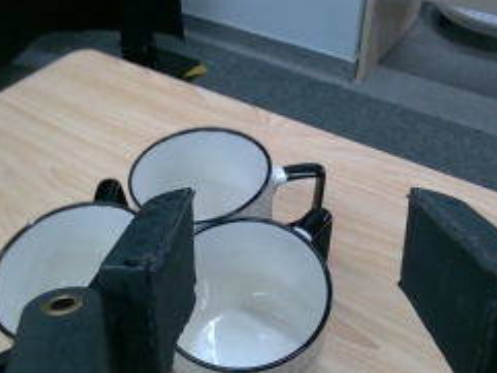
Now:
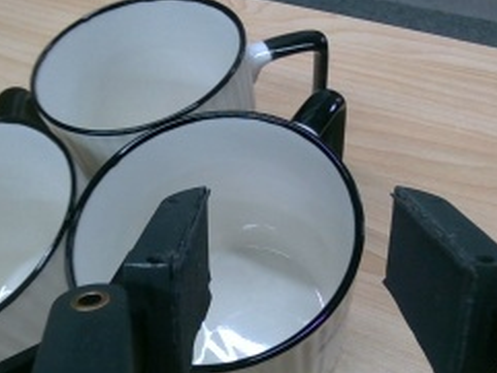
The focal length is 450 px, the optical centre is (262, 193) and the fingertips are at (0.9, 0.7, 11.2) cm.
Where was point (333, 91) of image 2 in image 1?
[325, 209]
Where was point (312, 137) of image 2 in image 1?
[305, 238]
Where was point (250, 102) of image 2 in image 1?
[269, 211]
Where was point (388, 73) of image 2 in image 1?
[372, 188]
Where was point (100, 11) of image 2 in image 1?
[175, 135]
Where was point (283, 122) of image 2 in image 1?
[286, 227]
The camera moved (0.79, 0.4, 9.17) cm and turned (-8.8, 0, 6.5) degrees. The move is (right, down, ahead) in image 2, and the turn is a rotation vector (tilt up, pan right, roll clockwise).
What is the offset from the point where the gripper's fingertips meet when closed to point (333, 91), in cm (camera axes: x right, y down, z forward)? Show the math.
Match in image 1: (325, 209)
Lens distortion: small
With the camera's turn undone = (325, 209) rotated by (8.8, 0, -6.5) degrees = (323, 132)
Parallax in y = 132 − 91 = 41 px
Pixels from centre = 132 − 193 = -61 px
Depth = (focal length × move down − pixels from centre × move ahead) ÷ parallax = (450 × 0.4 − (-61) × 9.17) ÷ 41 = (180 − (-559.37)) ÷ 41 = 739.37 ÷ 41 = 18.0 cm
Right of the camera = (x − centre x) × depth ÷ focal length = (333 − 262) × 18.0 ÷ 450 = 2.8 cm
Down from the camera = (y − centre y) × depth ÷ focal length = (91 − 193) × 18.0 ÷ 450 = -4.1 cm
Offset = (right, down, depth) − fingertips = (2.8, -4.1, 18.0) − (0.9, 0.7, 11.2) = (1.9, -4.8, 6.8) cm
If I closed now, would that point be between the fingertips? no
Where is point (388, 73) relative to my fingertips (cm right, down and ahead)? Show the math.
Match in image 1: (372, 188)
Lens distortion: small
With the camera's turn undone = (372, 188) rotated by (8.8, 0, -6.5) degrees = (368, 106)
Parallax in y = 106 − 73 = 33 px
Pixels from centre = 106 − 193 = -87 px
Depth = (focal length × move down − pixels from centre × move ahead) ÷ parallax = (450 × 0.4 − (-87) × 9.17) ÷ 33 = (180 − (-797.79)) ÷ 33 = 977.79 ÷ 33 = 29.6 cm
Right of the camera ≈ 8.4 cm
Down from the camera ≈ -8.0 cm
Offset = (right, down, depth) − fingertips = (8.4, -8.0, 29.6) − (0.9, 0.7, 11.2) = (7.5, -8.7, 18.4) cm
If I closed now, would that point be between the fingertips? no
